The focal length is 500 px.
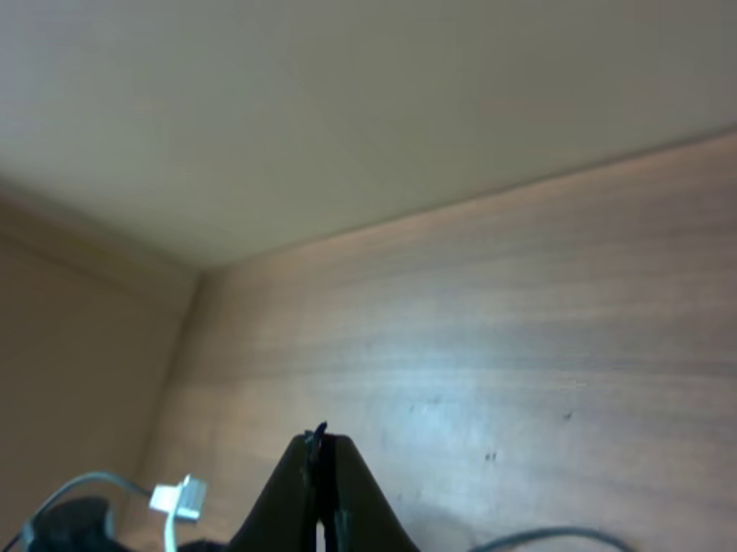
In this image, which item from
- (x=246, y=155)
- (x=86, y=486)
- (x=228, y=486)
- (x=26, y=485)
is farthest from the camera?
(x=86, y=486)

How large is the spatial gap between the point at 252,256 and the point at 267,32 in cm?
59.6

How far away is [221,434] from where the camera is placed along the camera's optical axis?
0.851 meters

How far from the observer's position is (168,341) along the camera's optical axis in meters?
1.095

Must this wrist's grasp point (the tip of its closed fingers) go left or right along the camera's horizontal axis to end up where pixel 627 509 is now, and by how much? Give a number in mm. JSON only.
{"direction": "right", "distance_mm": 220}

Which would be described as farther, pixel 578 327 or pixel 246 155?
pixel 246 155

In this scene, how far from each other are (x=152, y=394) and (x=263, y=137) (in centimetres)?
70.0

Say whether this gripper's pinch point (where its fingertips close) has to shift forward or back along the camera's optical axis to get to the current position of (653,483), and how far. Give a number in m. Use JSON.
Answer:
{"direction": "forward", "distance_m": 0.328}

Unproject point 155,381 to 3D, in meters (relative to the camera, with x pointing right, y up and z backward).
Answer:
(-0.473, -0.234, -1.067)

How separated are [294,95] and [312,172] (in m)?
0.154

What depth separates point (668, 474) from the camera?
16.49 inches

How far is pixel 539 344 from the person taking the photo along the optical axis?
0.533 metres

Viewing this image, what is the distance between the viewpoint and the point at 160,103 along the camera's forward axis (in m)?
0.603

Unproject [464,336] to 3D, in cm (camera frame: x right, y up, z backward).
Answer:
(11.1, -7.1, -59.8)

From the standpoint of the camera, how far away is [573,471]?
0.464 metres

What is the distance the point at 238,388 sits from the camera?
0.869 metres

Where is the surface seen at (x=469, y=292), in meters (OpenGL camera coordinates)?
(0.120, -0.020, -0.619)

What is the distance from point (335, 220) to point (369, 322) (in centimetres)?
19.8

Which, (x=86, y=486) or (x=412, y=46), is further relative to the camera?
(x=86, y=486)

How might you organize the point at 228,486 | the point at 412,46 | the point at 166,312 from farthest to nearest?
the point at 166,312 → the point at 228,486 → the point at 412,46

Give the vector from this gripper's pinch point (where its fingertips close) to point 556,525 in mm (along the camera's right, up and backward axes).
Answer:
(175, -187, -362)

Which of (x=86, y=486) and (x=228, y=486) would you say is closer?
(x=228, y=486)

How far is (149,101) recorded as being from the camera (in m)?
0.603

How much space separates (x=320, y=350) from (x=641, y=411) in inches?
17.25

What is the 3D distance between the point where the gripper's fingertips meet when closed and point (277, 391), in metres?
0.730

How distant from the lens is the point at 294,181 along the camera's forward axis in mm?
725

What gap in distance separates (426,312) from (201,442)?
0.510 meters
